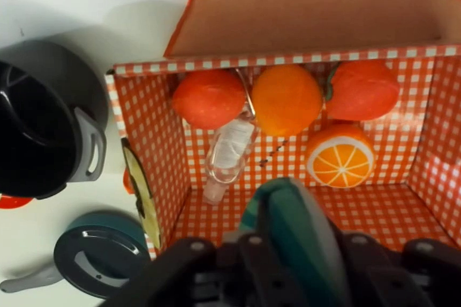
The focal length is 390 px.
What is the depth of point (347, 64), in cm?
29.2
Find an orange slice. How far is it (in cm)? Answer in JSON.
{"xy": [340, 155], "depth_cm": 31.8}
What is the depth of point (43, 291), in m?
0.516
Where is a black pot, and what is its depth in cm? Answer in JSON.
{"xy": [9, 123], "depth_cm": 36.3}
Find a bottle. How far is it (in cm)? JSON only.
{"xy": [231, 150], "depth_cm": 35.6}
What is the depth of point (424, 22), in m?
0.303
